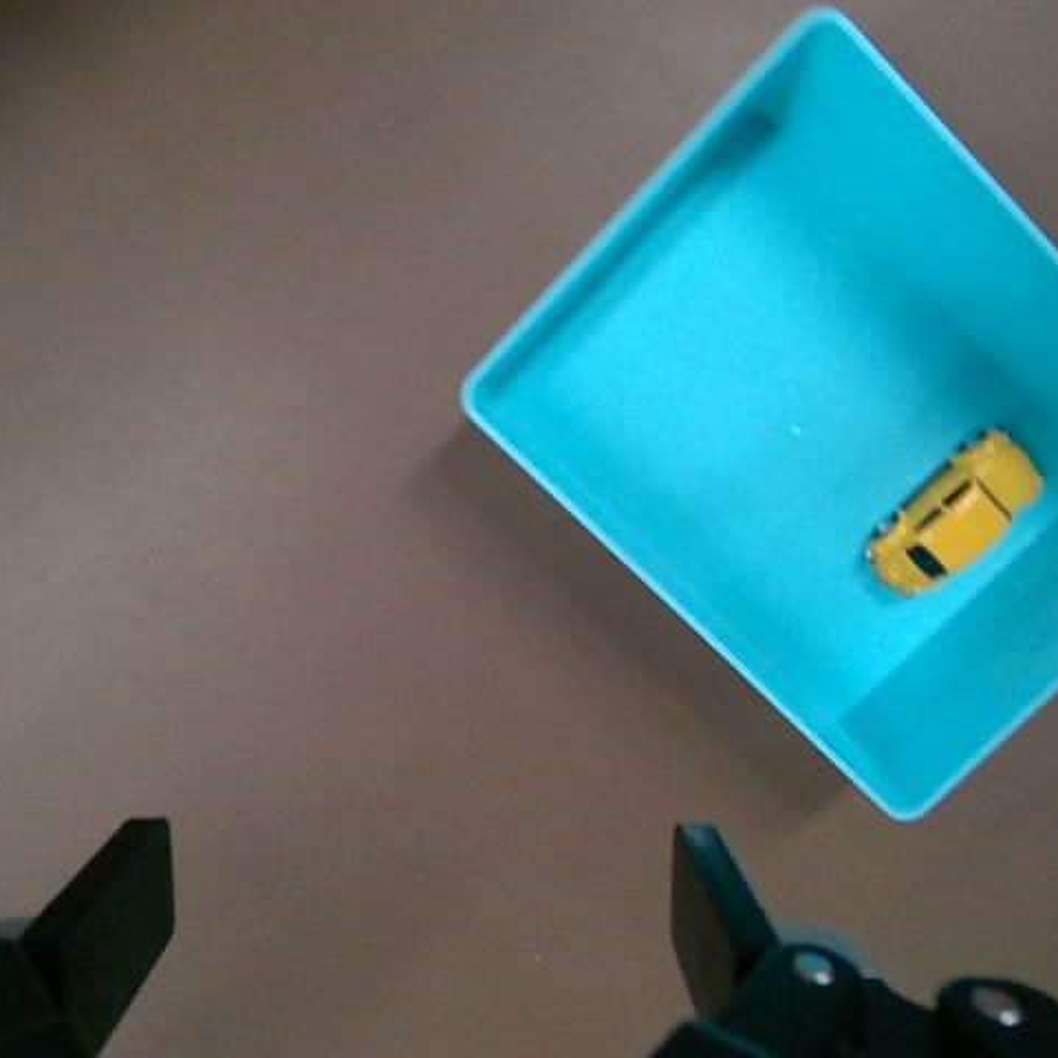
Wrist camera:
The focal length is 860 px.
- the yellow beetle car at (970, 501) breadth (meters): 0.05
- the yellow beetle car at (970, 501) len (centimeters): 11
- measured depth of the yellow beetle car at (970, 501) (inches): 19
